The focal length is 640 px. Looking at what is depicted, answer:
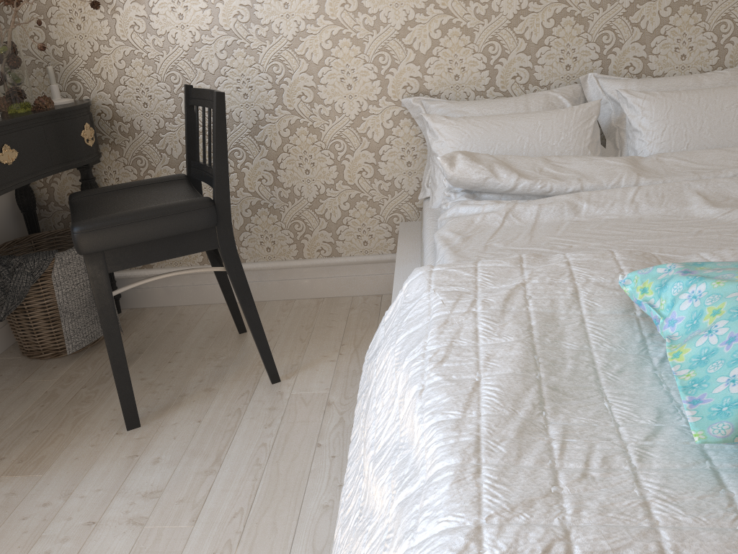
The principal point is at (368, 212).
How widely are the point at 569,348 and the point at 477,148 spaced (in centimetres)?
106

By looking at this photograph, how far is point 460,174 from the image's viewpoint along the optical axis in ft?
5.60

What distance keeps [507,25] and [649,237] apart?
1.00 m

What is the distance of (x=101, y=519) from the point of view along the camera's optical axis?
1.40 meters

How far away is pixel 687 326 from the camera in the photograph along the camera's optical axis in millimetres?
812

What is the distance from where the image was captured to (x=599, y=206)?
1.56 meters

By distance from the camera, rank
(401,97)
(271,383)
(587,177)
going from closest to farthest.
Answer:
1. (587,177)
2. (271,383)
3. (401,97)

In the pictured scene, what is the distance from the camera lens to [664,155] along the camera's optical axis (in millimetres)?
1769

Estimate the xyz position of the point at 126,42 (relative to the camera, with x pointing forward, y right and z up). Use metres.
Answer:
(2.23, -0.85, 0.60)

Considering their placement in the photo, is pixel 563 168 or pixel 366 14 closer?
pixel 563 168

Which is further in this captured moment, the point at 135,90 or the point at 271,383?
the point at 135,90

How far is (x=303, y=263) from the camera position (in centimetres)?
240

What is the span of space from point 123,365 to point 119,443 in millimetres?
203

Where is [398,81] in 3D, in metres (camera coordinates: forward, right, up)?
(2.19, 0.10, 0.45)

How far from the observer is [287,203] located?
236cm

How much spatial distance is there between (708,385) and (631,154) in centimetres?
133

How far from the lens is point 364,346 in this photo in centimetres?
204

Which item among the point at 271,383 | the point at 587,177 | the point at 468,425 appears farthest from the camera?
the point at 271,383

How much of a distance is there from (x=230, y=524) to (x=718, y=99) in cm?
171

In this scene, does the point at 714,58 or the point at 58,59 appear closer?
the point at 714,58

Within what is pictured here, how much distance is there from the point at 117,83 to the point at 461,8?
124cm

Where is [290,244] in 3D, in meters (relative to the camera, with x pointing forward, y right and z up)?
(2.40, -0.30, -0.12)

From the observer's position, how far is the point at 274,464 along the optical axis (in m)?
1.52
